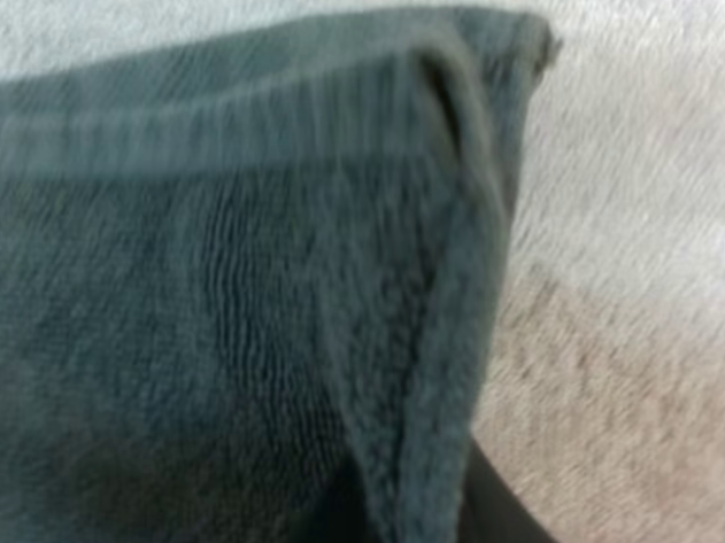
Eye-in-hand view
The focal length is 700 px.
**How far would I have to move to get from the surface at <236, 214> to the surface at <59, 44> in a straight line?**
88 mm

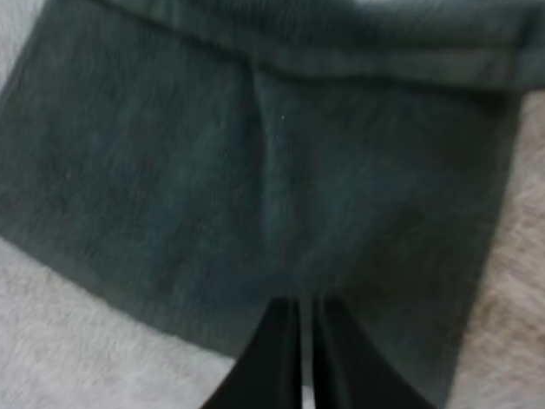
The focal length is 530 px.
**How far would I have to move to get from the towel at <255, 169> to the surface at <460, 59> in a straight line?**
118 mm

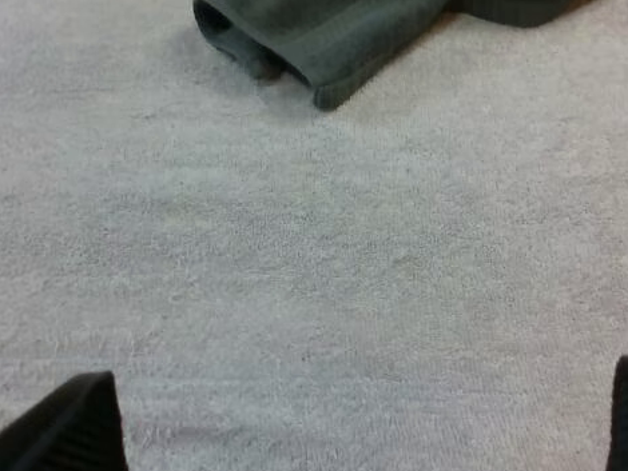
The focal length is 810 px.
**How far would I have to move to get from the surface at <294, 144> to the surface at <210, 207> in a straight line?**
69 mm

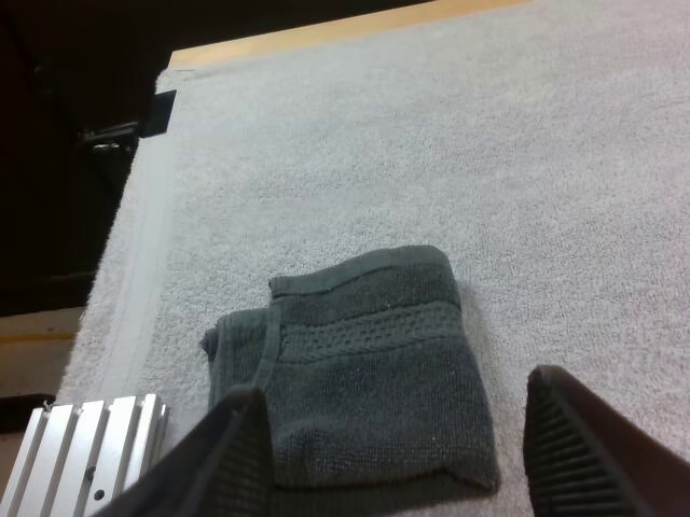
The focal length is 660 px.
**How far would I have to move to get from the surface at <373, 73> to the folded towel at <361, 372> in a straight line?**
349 mm

